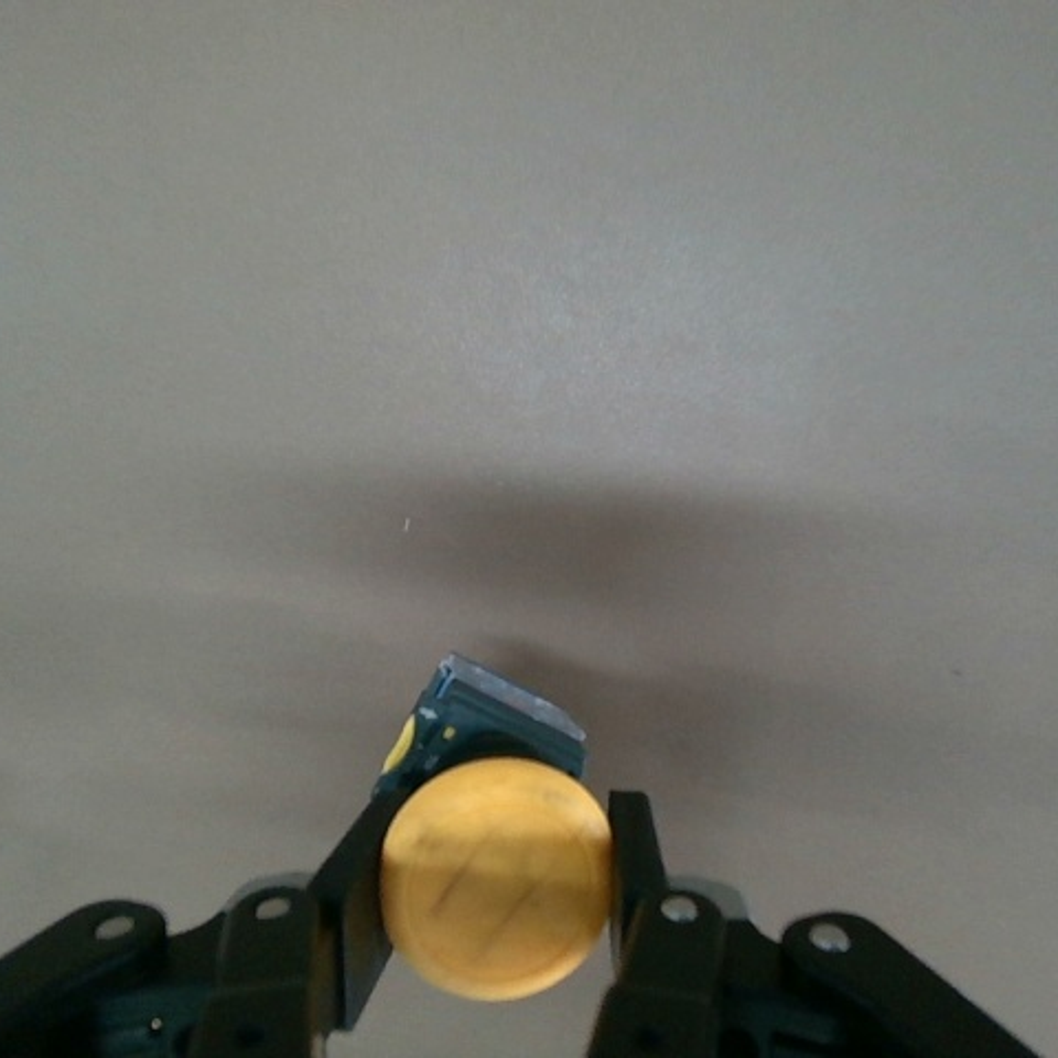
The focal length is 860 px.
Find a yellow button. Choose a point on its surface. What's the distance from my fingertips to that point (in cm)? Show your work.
Where the fingertips would meet: pixel (513, 842), depth ≈ 16.4 cm
Yellow button: pixel (499, 871), depth ≈ 13.0 cm
Forward = object depth − fingertip depth = 13.0 − 16.4 = -3.4 cm
Right of the fingertips ≈ 0.0 cm
Down from the fingertips ≈ -0.8 cm
Total distance = √(forward² + right² + down²) = √((-3.4)² + 0.0² + (-0.8)²) = 3.5 cm
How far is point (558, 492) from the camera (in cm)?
25.4
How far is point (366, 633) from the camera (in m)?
0.262
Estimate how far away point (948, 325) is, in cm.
24.3
